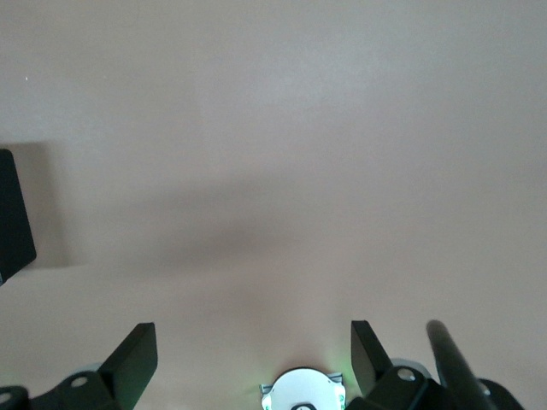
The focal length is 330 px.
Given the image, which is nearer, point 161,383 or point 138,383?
point 138,383

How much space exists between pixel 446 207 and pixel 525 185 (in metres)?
0.153

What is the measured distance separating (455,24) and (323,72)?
0.235 m

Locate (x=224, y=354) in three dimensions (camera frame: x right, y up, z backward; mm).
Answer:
(-112, -323, -716)

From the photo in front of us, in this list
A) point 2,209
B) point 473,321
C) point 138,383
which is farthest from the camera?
point 473,321

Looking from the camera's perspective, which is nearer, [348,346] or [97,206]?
[97,206]

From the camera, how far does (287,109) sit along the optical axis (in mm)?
591

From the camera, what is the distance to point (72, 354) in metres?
0.714

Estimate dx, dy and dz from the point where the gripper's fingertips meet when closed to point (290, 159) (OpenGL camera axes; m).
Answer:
(0.038, 0.147, -0.449)

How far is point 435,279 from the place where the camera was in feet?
2.213

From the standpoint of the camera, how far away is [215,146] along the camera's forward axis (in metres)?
0.606

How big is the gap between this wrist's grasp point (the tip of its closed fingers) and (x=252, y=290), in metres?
0.528

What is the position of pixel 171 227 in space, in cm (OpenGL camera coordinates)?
(-20.3, -4.1, -64.4)

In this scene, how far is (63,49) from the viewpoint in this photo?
564 mm

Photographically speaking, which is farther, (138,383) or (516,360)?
(516,360)

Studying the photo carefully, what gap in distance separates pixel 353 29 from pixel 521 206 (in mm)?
466

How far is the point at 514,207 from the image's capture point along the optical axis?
638 mm

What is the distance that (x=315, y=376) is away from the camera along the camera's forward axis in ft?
2.344

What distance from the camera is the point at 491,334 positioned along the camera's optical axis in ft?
2.321

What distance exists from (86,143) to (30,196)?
0.512ft

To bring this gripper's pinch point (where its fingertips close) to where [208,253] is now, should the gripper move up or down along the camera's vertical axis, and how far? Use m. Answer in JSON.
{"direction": "down", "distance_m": 0.033}

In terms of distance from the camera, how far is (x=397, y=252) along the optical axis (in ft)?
2.163

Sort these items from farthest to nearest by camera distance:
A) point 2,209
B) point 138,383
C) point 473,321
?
point 473,321
point 2,209
point 138,383

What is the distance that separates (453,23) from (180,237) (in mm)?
622

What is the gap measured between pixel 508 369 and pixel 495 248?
0.297 meters

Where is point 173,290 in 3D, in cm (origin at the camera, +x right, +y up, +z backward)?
(-21.1, -17.4, -67.7)

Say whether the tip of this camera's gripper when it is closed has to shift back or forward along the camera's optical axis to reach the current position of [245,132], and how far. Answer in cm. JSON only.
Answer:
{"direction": "forward", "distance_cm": 43.7}
